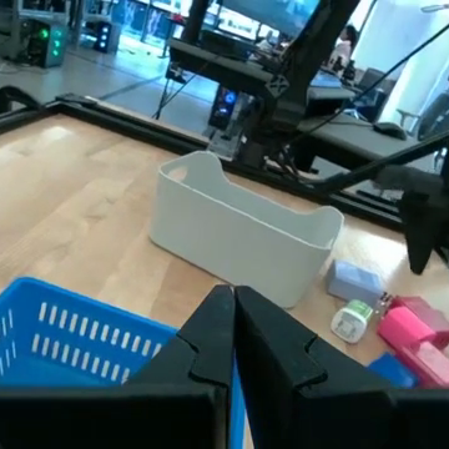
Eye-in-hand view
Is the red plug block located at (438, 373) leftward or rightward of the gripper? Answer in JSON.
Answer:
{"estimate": "right"}
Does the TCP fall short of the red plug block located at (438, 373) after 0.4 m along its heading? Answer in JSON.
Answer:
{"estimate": false}
